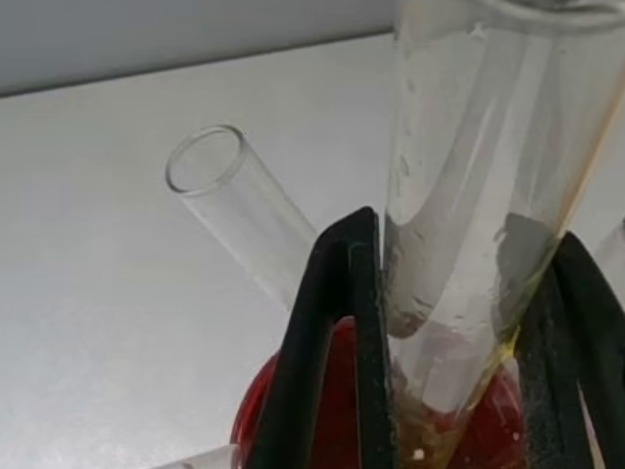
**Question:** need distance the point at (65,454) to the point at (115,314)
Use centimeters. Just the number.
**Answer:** 5.6

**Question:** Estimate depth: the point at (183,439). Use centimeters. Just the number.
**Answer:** 33.3

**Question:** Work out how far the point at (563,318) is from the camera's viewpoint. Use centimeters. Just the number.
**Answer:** 10.9

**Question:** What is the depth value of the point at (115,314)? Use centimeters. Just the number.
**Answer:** 35.4

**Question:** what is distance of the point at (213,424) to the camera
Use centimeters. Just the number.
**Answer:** 33.4

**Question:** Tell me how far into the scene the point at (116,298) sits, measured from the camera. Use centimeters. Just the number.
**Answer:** 35.7

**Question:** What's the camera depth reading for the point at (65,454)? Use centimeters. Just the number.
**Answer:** 33.8

